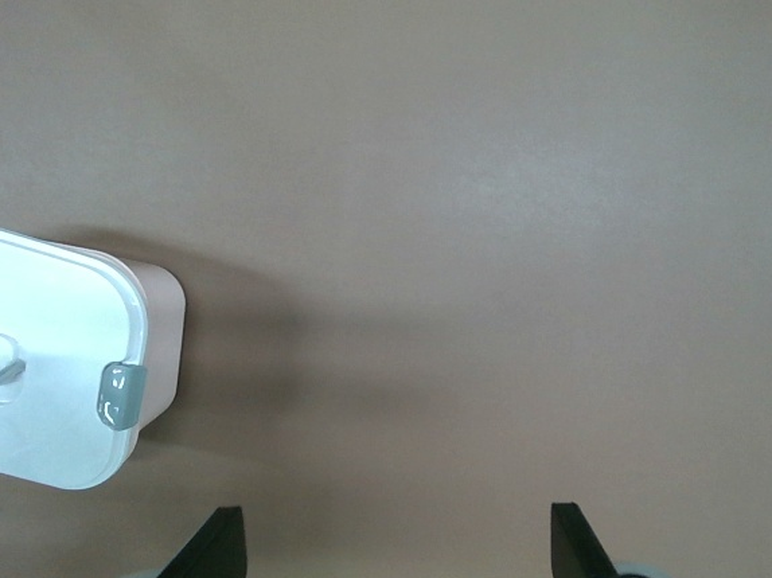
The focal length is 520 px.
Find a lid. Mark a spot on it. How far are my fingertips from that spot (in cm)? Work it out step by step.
Where the fingertips would meet: at (399, 514), depth ≈ 16.4 cm
Lid: at (73, 303), depth ≈ 49.2 cm
Ahead = object depth - fingertip depth = 49.2 - 16.4 = 32.8 cm
Right of the fingertips ≈ -33.3 cm
Down from the fingertips ≈ -8.0 cm
Total distance = √(ahead² + right² + down²) = √(32.8² + (-33.3)² + (-8.0)²) = 47.4 cm
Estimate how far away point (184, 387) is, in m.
0.669
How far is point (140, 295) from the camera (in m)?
0.507
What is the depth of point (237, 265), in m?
0.641
